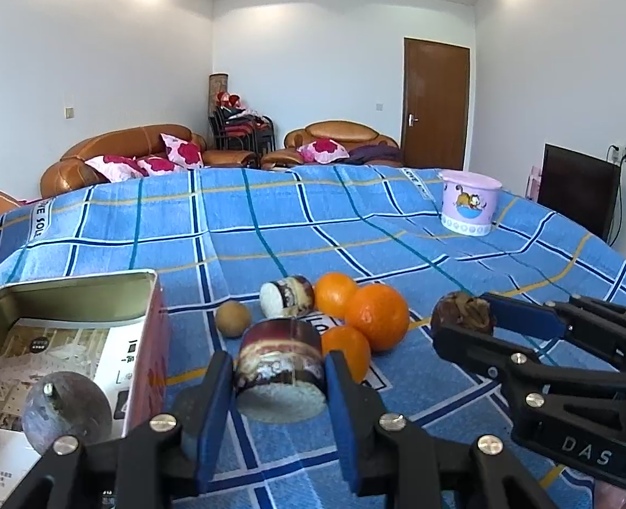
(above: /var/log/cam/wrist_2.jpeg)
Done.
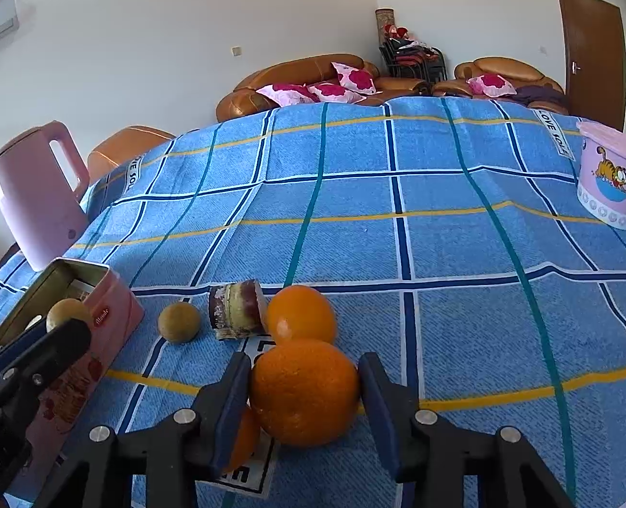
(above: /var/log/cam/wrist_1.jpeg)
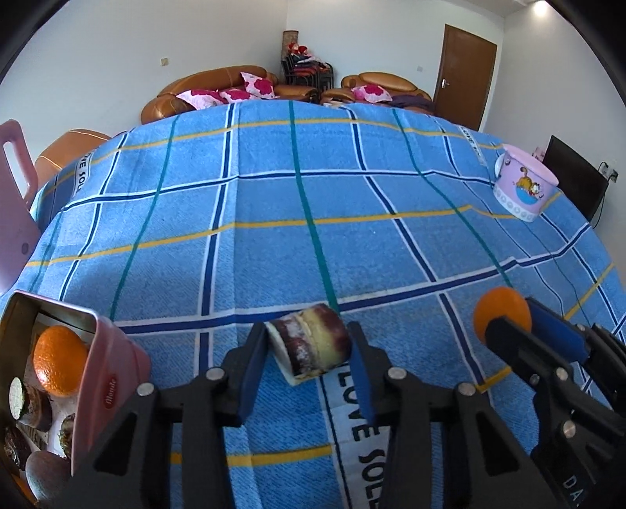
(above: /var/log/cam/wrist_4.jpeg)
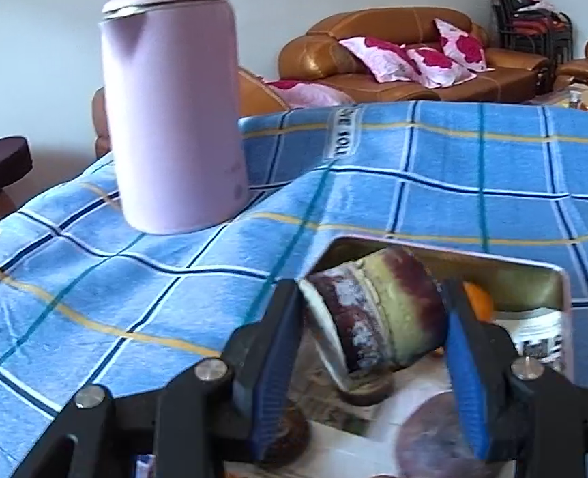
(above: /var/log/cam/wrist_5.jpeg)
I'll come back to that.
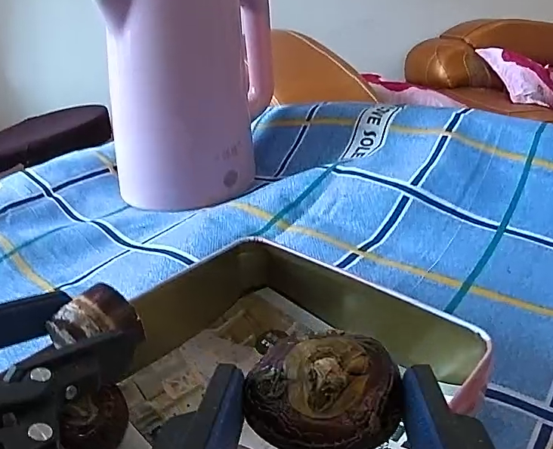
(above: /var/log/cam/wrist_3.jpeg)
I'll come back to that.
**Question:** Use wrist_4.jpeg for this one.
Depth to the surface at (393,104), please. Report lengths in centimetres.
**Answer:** Looks like 242 centimeters.

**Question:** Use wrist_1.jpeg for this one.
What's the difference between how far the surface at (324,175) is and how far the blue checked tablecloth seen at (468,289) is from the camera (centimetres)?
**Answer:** Close to 15 centimeters.

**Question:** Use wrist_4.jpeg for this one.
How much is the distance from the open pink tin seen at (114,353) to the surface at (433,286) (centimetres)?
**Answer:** Close to 20 centimeters.

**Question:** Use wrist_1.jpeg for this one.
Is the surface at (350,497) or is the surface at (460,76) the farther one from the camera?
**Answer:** Farther: the surface at (460,76)

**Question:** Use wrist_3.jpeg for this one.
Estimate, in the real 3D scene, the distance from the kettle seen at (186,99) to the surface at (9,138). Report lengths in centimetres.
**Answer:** Around 168 centimeters, point to point.

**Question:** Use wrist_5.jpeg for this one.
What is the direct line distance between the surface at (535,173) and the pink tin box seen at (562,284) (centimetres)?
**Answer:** Approximately 22 centimeters.

